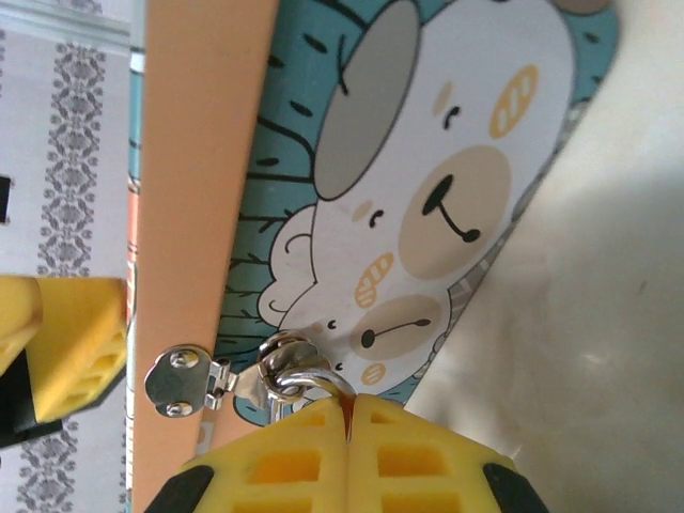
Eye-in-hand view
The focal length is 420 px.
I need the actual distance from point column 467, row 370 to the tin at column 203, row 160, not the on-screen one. 7.6 cm
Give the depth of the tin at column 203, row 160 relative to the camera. 5.9 cm
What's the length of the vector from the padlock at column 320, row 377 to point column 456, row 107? 5.8 cm
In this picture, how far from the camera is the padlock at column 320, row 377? 8.7 cm
